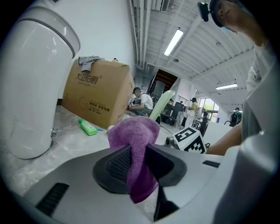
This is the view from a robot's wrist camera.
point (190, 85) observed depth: 120.2 inches
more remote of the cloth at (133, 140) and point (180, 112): point (180, 112)
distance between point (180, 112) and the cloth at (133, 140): 137.3 inches
